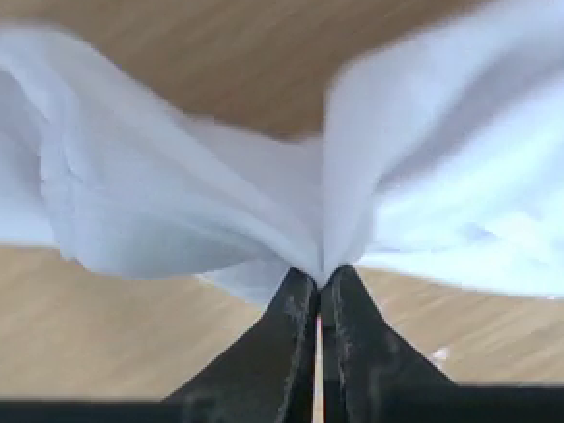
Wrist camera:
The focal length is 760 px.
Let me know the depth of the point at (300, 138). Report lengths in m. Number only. 0.362
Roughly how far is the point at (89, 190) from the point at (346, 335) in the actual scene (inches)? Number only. 8.0
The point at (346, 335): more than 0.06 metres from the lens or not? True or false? true
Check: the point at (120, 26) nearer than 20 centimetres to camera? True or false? false
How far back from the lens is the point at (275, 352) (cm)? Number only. 9.5
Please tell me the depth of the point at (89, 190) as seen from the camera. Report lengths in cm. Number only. 28.6
